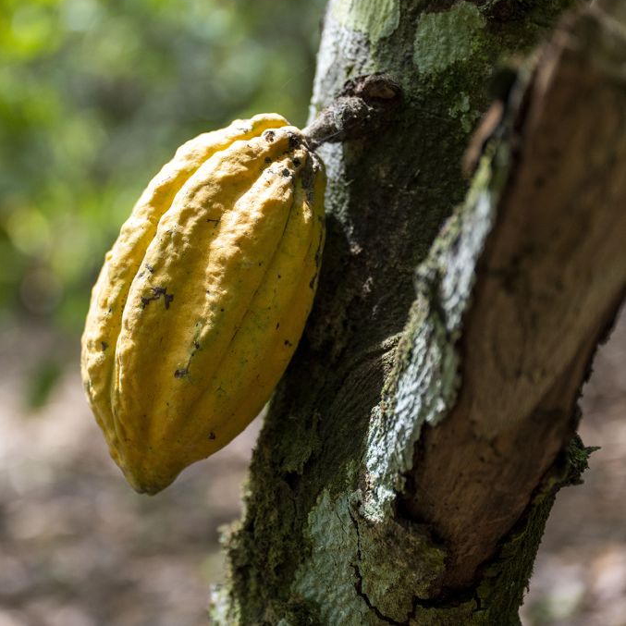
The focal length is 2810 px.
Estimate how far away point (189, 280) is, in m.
1.129
